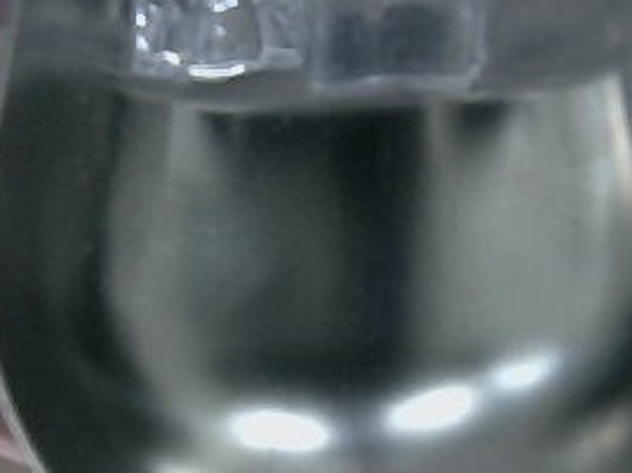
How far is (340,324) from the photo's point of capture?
0.132m

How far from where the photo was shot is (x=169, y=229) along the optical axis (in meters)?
0.134

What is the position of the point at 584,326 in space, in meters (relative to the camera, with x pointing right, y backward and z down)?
(0.033, -0.133, 0.011)

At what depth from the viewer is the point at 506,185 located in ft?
0.448

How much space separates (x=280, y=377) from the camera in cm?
13.1

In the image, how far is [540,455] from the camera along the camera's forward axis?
0.130 metres

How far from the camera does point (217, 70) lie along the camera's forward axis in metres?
0.138

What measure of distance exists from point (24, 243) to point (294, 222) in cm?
3.3

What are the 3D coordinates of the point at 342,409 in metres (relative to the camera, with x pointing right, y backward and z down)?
(0.003, -0.130, 0.021)

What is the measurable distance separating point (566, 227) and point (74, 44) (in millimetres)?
65

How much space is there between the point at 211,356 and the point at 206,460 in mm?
13

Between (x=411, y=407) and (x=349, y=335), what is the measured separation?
0.038 feet

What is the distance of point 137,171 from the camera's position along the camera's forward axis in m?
0.135

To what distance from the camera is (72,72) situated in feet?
0.443

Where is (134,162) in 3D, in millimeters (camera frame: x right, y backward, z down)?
(-23, -135, -9)

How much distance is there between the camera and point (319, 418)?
13.0cm

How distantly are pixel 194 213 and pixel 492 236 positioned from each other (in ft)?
0.123

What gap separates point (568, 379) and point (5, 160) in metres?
0.074
